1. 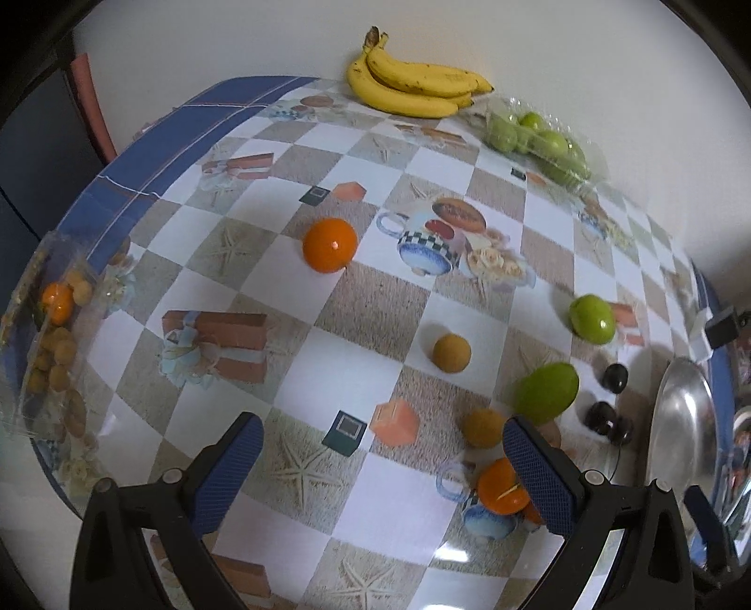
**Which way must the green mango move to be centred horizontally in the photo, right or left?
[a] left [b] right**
[a]

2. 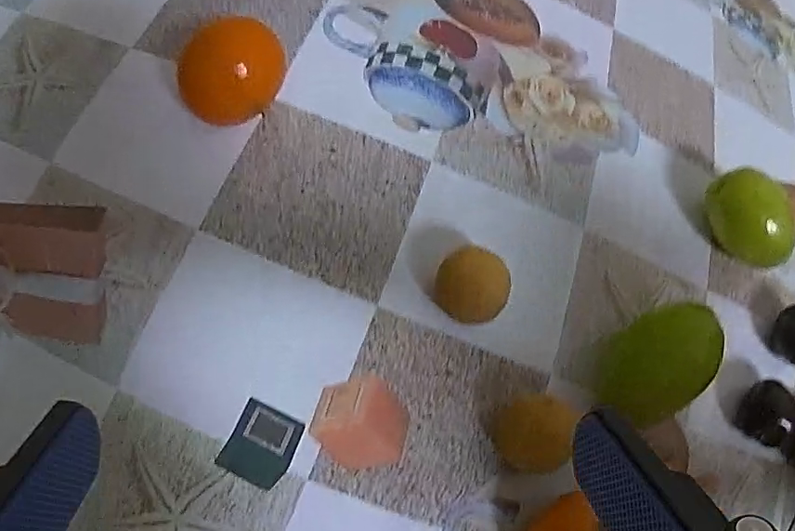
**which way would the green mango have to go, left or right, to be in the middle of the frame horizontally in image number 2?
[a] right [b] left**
[b]

